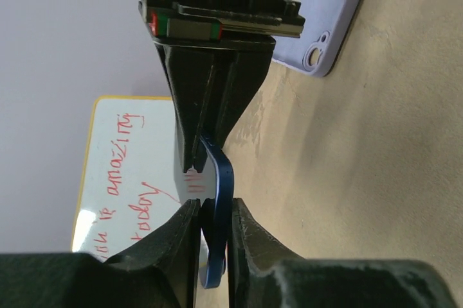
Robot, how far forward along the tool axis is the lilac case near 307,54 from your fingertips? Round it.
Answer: Close to 16 centimeters.
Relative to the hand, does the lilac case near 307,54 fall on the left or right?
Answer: Right for the lilac case near 307,54.
